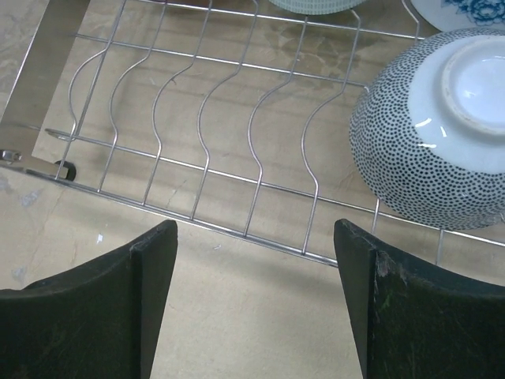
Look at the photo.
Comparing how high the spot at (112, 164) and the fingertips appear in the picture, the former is higher.
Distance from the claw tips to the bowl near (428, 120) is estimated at 96 mm.
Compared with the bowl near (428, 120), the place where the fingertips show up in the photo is lower.
